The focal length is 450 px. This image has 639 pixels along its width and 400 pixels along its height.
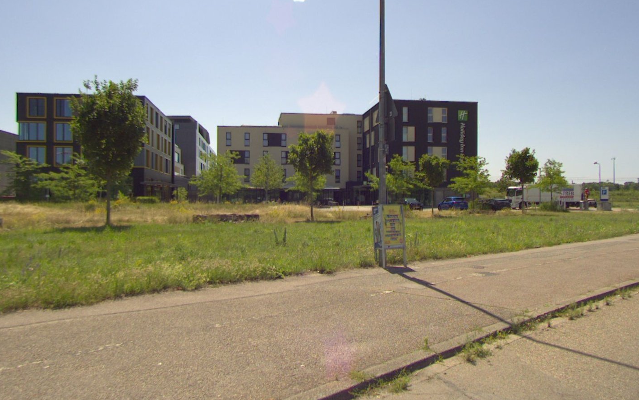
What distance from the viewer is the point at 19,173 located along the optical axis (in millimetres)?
56741

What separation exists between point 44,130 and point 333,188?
45.6 m

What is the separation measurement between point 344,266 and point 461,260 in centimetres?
313

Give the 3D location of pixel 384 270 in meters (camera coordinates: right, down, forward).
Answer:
(1.22, 1.29, 8.61)

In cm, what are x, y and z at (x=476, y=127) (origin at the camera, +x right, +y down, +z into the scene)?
(2484, -1105, 7252)

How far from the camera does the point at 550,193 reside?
204ft

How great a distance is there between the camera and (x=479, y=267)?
30.5 feet

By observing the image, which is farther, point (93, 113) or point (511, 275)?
point (93, 113)

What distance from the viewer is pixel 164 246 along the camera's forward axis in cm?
1039

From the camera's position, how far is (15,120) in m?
62.1

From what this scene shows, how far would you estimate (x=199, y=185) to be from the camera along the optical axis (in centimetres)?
4457

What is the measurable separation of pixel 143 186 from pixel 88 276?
63.0 metres

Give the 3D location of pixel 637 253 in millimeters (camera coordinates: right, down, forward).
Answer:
(8284, 1335, 12193)

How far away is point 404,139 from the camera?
233 feet

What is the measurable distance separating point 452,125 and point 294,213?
48.9 m

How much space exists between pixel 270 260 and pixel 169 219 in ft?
51.0

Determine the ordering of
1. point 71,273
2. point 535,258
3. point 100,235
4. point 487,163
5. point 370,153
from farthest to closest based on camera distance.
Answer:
point 370,153 > point 487,163 > point 100,235 > point 535,258 > point 71,273

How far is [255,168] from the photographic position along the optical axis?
2672 inches

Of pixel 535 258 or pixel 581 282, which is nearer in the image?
pixel 581 282

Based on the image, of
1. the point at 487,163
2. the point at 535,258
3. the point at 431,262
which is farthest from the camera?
the point at 487,163

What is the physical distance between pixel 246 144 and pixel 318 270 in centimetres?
7054

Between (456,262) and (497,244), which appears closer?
(456,262)

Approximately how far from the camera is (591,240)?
51.3 feet
